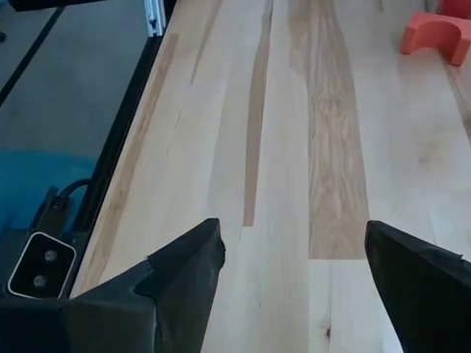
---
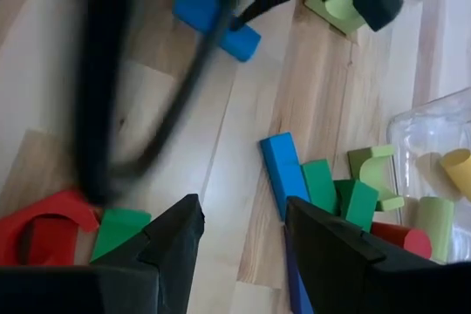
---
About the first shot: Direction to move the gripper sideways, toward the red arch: right.
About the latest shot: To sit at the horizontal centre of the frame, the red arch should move right.
